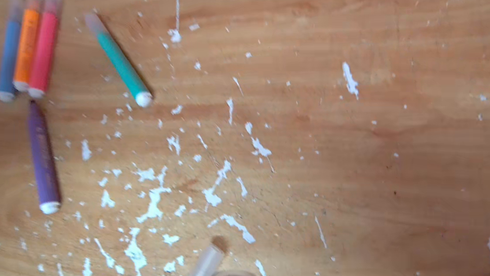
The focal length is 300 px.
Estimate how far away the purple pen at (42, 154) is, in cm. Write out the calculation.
Real size ≈ 12.1 cm
Edges: (34, 101), (52, 213)
Size in the image = √((52 − 34)² + (213 − 101)²) = 113 px
Depth = focal length × real size ÷ size in the image = 300 × 12.1 ÷ 113 = 32.1 cm
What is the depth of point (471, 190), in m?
0.199
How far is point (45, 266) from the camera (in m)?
0.270
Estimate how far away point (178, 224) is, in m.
0.247
